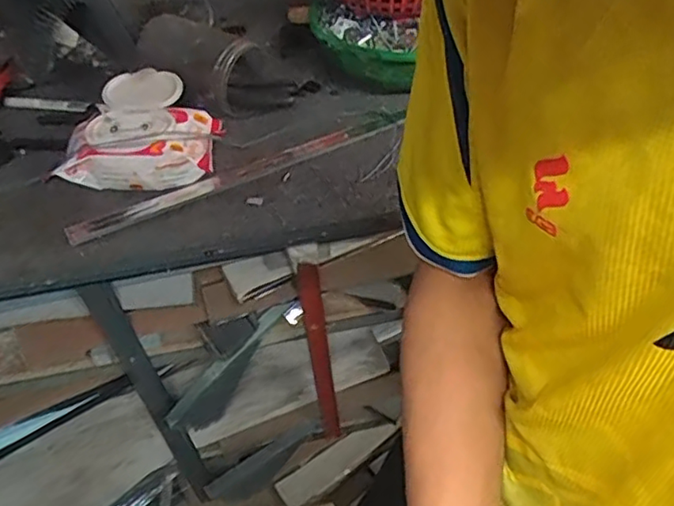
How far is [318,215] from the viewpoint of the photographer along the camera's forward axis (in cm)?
62.6

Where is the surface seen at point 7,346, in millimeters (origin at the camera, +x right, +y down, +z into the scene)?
(-410, 117, 755)

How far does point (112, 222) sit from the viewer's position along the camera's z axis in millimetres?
614

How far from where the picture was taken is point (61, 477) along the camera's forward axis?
974 millimetres

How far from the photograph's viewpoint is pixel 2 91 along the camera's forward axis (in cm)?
70.7

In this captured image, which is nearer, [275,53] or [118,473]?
[275,53]

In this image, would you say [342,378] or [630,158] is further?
[342,378]

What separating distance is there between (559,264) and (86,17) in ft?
2.221

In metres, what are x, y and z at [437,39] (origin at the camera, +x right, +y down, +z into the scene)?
(0.054, -0.115, 0.329)

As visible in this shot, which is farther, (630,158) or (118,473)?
(118,473)

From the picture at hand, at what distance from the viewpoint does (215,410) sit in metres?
0.855

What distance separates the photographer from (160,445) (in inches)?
38.93

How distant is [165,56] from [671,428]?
26.70 inches

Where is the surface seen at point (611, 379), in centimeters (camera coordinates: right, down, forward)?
(13.6, 6.3, 30.2)

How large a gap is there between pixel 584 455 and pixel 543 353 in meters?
0.061

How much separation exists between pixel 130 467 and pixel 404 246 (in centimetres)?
59.5

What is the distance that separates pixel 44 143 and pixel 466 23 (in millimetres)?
585

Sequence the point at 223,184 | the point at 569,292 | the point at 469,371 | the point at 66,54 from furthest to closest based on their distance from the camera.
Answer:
the point at 66,54
the point at 223,184
the point at 469,371
the point at 569,292

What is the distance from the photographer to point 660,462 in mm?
293

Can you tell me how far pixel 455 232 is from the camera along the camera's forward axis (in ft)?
1.261

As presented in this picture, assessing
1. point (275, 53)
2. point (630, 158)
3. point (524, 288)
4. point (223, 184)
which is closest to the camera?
point (630, 158)

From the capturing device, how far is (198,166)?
0.641 m

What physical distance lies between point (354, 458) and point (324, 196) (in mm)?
848
